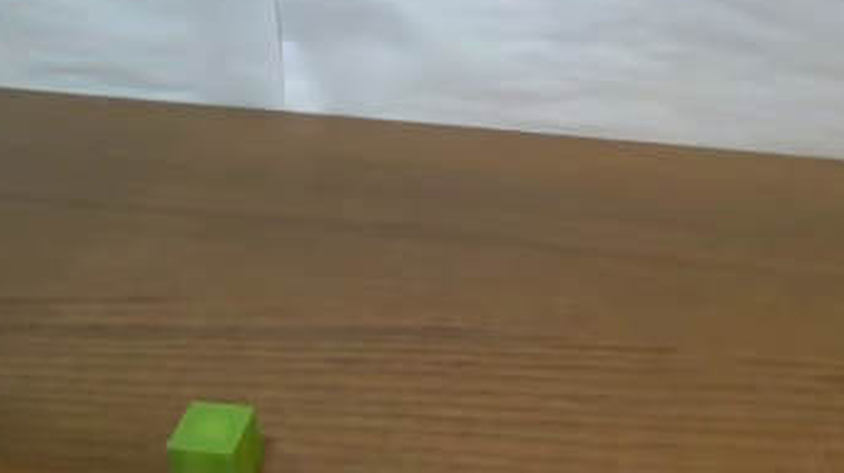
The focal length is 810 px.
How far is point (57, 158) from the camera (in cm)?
55.3
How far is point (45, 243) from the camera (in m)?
0.46
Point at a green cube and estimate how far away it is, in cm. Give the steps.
Location: (214, 444)
Edges: (168, 450), (261, 450)
Apparent span = 261 - 168 = 93 px
True span ≈ 3.5 cm
Distance = focal length · true span / apparent span = 810 · 3.5 / 93 = 30.5 cm
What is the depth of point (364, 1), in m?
0.59
